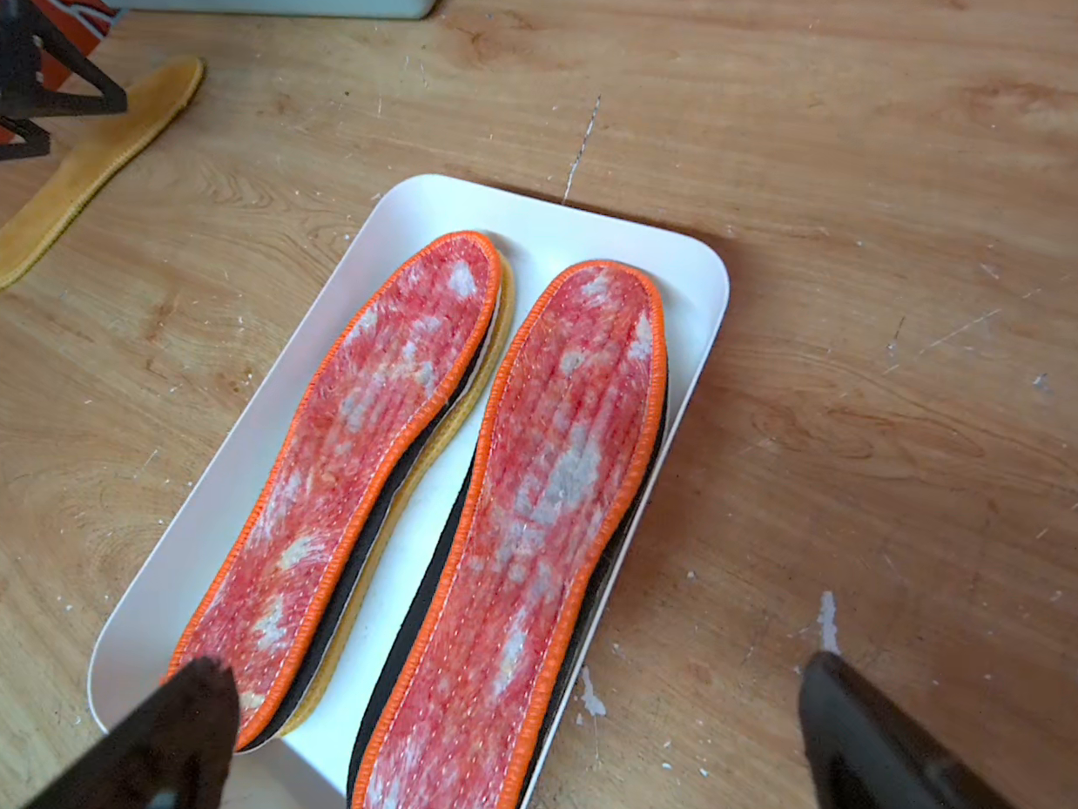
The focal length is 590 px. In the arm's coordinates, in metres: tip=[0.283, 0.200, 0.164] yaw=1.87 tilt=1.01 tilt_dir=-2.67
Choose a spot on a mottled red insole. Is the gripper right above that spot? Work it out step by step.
Mottled red insole: pixel (568, 437)
Where the gripper would land: (620, 707)
Error right in the picture ≈ -0.010 m
Error up in the picture ≈ 0.091 m
Picture right, in the arm's axes = (cos(yaw), sin(yaw)) = (cos(1.87), sin(1.87)) = (-0.295, 0.956)
Picture up, in the arm's axes = (-sin(yaw), cos(yaw)) = (-0.956, -0.295)
Move = error right × picture right + error up × picture up = -0.010 × (-0.295, 0.956) + 0.091 × (-0.956, -0.295) = (-0.084, -0.036) m
Target = tip + move = (0.283, 0.200) + (-0.084, -0.036) = (0.199, 0.164) m
Distance to move = √((-0.084)² + (-0.036)²) = 0.091 m
Lined up (within 0.02 m)? 0.091 ≥ 0.02, so no
